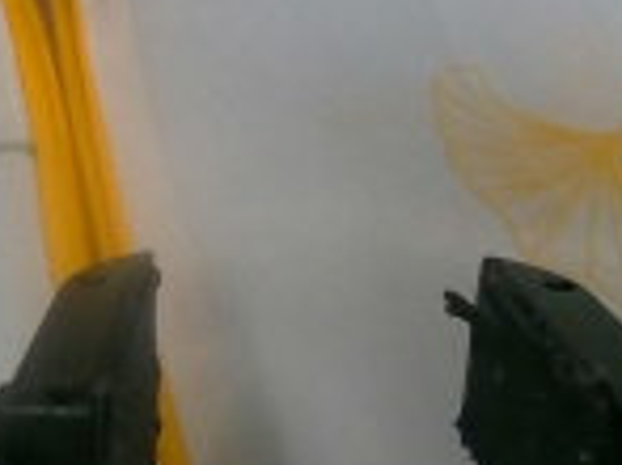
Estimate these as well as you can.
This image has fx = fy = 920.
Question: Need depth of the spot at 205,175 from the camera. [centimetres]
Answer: 15.5 centimetres

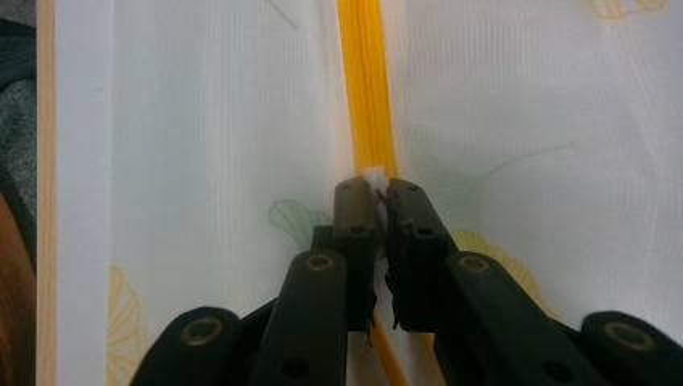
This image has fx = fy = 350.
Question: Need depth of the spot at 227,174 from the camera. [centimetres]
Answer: 13.0 centimetres

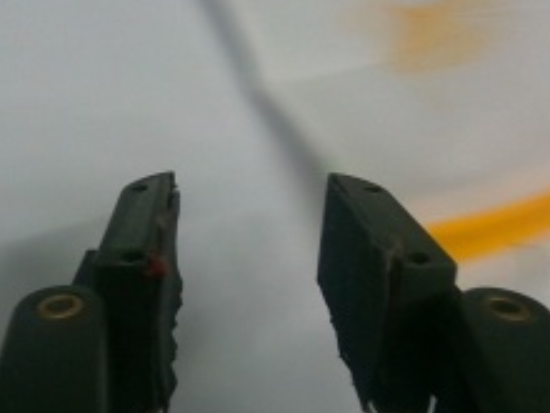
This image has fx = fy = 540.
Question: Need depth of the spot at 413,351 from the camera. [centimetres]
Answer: 7.9 centimetres

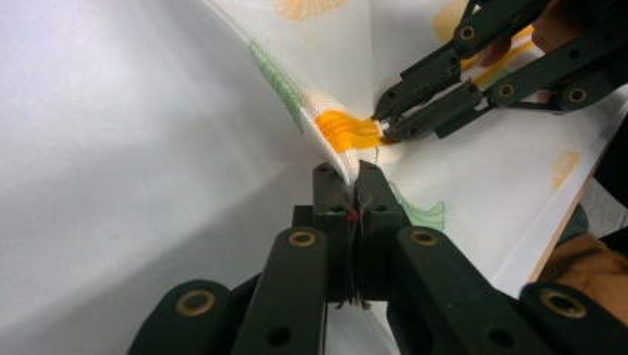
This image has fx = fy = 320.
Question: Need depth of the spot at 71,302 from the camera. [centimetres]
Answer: 9.7 centimetres

